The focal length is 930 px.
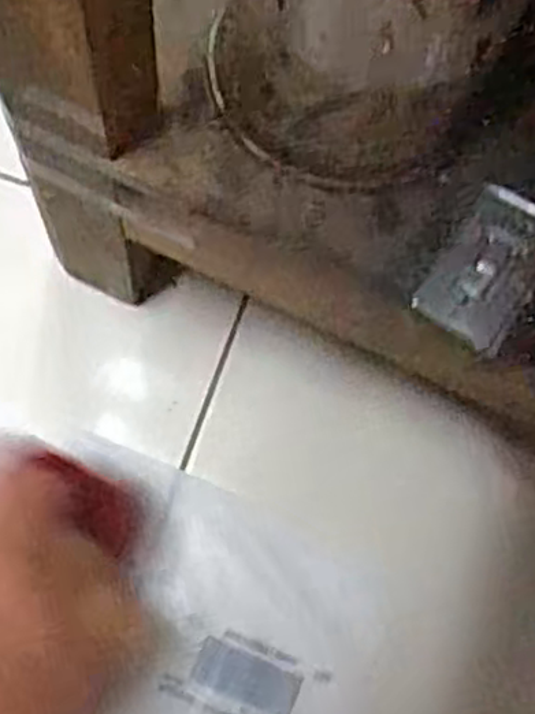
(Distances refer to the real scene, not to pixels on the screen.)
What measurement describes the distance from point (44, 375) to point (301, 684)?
0.195 metres

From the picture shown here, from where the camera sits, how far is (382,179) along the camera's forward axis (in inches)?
13.26

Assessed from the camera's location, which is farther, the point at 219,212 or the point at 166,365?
the point at 166,365

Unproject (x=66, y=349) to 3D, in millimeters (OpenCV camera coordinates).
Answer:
(-101, -4, 465)

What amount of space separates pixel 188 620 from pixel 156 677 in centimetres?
2.9

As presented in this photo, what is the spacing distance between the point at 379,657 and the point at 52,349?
0.711 feet

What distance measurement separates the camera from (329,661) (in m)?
0.421

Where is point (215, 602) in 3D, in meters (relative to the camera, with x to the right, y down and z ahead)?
(-0.024, 0.112, 0.421)

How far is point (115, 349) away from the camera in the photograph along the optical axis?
0.463 metres

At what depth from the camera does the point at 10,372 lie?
46.7 centimetres

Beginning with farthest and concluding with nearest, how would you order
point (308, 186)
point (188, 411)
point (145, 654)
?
point (188, 411) → point (145, 654) → point (308, 186)

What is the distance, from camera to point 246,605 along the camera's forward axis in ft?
1.386

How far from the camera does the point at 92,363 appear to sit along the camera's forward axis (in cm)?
46.3

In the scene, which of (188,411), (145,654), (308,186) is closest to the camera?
(308,186)

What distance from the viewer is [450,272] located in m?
0.331

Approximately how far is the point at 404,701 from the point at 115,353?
0.699 feet

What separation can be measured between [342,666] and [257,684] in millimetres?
39

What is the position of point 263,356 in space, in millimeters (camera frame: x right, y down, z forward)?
(-2, 0, 458)

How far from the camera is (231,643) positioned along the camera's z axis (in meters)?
0.417

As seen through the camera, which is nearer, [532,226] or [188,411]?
[532,226]

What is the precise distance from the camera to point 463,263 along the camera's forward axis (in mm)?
333

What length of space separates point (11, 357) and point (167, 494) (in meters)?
0.112

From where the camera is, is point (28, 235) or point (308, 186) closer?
point (308, 186)
